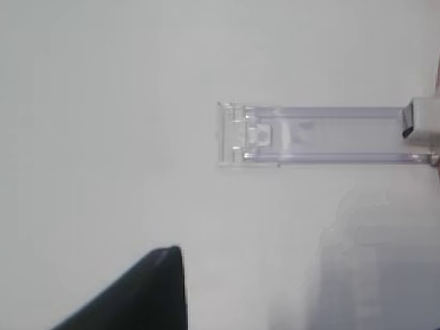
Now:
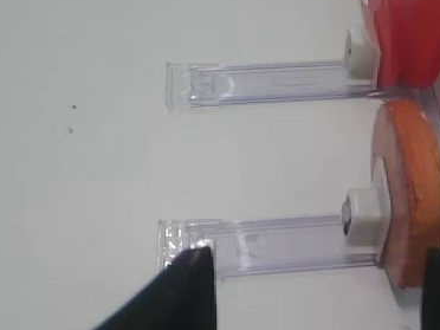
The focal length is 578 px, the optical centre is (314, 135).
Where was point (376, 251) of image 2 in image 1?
[434, 154]
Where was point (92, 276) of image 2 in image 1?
[155, 150]
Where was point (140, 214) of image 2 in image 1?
[197, 90]
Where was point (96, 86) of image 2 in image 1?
out of view
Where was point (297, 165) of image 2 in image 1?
[359, 47]
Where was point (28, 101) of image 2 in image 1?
out of view
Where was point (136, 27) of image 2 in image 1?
out of view
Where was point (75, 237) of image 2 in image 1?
[135, 109]
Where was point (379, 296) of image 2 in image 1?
[429, 195]
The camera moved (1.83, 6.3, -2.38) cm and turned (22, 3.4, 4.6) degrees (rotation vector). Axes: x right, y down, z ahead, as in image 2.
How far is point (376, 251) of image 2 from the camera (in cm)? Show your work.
Match in image 1: (434, 154)
Lens distortion: small
With the camera's turn undone = (434, 154) rotated by (-22, -3.4, -4.6) degrees = (418, 380)
Parallax in y = 380 - 251 = 129 px
Pixels from centre = 380 - 135 = 245 px
Depth = (focal length * move down - pixels from centre * move ahead) / parallax = (578 * 6.3 - 245 * (-2.38)) / 129 = (3641.4 - (-583.1)) / 129 = 4224.5 / 129 = 32.7 cm
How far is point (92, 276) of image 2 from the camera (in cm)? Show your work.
Match in image 1: (155, 150)
Lens distortion: small
With the camera's turn undone = (155, 150) rotated by (-22, -3.4, -4.6) degrees = (111, 405)
Parallax in y = 405 - 276 = 129 px
Pixels from centre = 405 - 135 = 270 px
Depth = (focal length * move down - pixels from centre * move ahead) / parallax = (578 * 6.3 - 270 * (-2.38)) / 129 = (3641.4 - (-642.6)) / 129 = 4284 / 129 = 33.2 cm
